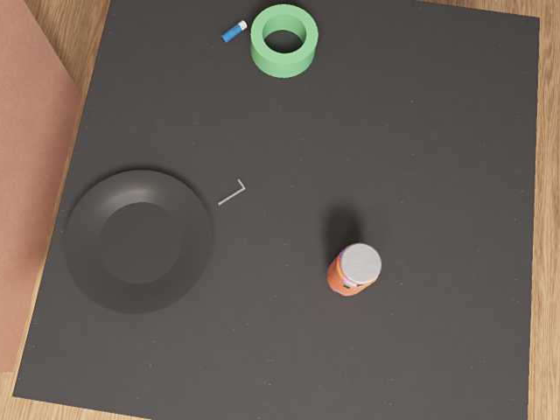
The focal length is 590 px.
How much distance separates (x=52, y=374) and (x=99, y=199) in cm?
28.2

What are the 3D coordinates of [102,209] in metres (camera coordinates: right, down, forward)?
(-0.290, -0.001, 0.944)

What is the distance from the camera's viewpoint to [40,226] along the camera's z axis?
1558 mm

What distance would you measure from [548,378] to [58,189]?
144.0 cm

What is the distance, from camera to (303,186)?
983 millimetres

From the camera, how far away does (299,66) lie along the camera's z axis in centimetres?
100.8

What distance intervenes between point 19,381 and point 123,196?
0.33 metres

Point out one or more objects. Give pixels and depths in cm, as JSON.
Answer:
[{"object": "battery", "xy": [234, 31], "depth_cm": 103.7}, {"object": "jar", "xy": [353, 269], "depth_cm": 81.7}]

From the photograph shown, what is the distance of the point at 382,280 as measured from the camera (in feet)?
3.12

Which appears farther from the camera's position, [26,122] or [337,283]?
[26,122]

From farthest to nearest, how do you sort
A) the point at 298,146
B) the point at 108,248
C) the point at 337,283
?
the point at 298,146 → the point at 108,248 → the point at 337,283

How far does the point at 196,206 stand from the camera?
0.94 m

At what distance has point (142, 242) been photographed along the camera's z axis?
939mm

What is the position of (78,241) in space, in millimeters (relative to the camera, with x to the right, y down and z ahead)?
(-323, 50, 923)

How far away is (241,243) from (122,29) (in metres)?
0.45

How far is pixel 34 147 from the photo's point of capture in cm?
144.3

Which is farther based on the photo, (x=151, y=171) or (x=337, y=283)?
(x=151, y=171)

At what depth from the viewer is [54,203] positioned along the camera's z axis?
1.64 m
